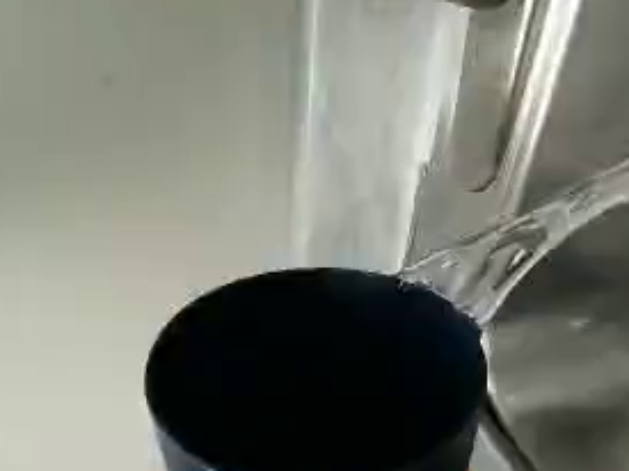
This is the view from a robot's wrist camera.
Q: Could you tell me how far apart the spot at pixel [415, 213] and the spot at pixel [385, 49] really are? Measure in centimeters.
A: 12.5 centimeters
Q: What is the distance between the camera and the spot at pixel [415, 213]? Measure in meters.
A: 0.476 meters
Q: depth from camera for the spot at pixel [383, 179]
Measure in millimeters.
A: 468 millimeters
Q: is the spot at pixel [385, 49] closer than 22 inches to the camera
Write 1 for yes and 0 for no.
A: 1
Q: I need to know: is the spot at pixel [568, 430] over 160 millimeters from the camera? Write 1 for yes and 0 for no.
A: 1
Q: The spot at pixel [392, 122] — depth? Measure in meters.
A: 0.449 meters
